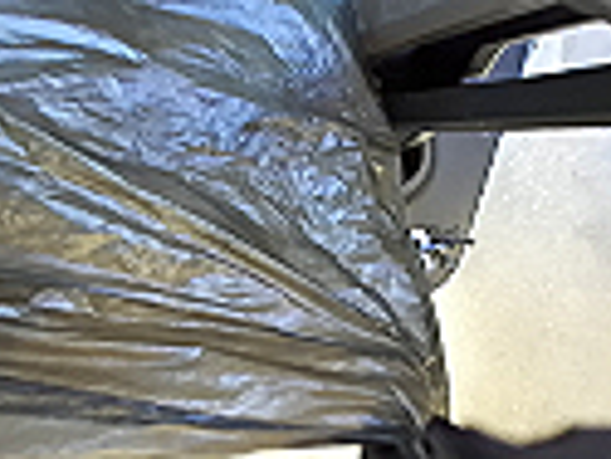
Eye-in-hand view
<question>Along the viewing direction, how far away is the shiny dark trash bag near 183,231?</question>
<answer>It's roughly 12.7 centimeters from the lens.</answer>
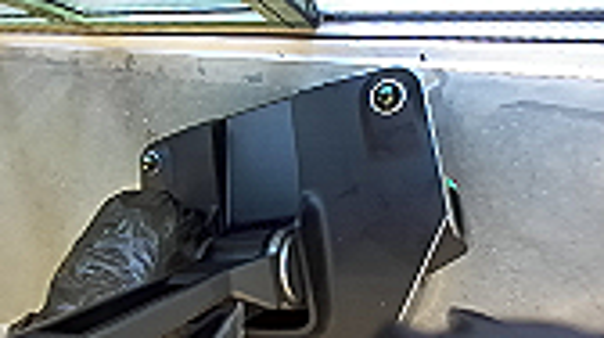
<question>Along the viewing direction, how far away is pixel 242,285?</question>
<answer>It's roughly 43.1 centimeters from the lens.</answer>
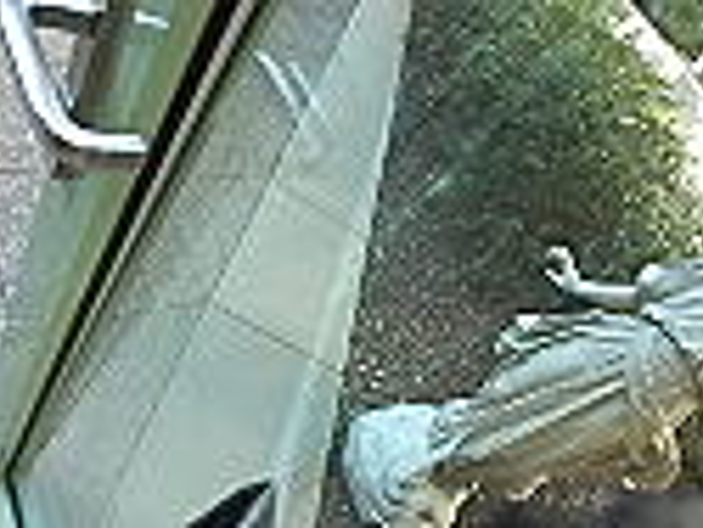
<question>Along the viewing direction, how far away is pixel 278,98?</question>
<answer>It's roughly 42.2 centimeters from the lens.</answer>
